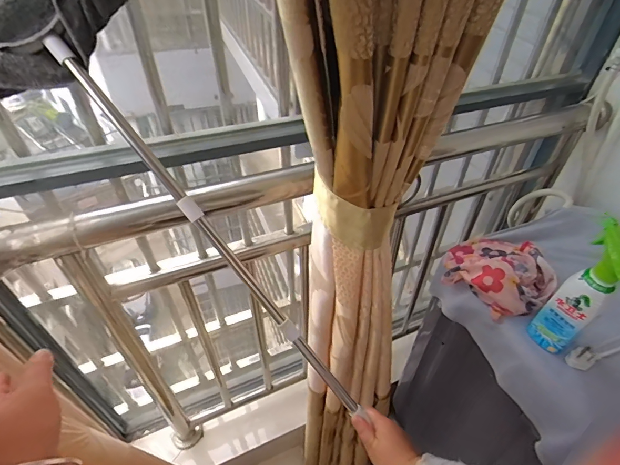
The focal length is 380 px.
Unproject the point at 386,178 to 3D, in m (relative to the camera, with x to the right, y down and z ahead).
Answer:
(0.081, -0.057, 0.389)

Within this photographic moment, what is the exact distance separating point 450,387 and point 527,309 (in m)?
0.889

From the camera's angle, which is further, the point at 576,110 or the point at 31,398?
the point at 576,110

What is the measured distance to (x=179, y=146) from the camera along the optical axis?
64.4 cm

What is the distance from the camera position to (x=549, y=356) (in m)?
0.590

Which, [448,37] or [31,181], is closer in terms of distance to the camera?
[448,37]

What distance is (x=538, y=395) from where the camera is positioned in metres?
0.580

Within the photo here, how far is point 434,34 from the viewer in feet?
0.950

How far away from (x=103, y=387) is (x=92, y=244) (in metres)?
0.812

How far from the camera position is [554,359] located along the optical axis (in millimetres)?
587

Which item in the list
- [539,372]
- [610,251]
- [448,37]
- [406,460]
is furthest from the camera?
[539,372]

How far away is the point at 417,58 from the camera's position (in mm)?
305

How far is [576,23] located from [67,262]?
1.273m

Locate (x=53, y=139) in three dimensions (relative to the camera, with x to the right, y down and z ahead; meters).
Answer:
(-0.601, -0.221, 0.954)

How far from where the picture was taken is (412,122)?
35.0 cm

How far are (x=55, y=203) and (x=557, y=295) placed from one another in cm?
87.8

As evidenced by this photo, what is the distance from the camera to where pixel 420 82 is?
1.052 ft

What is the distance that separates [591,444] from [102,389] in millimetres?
1258

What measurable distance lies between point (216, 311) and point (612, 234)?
100.5 cm

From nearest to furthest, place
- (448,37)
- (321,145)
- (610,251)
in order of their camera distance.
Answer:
(448,37)
(321,145)
(610,251)

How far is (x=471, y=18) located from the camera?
31.1 centimetres

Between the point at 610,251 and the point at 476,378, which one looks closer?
the point at 610,251

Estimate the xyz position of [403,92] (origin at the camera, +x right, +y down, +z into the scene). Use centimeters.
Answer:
(8.4, -12.4, 32.7)
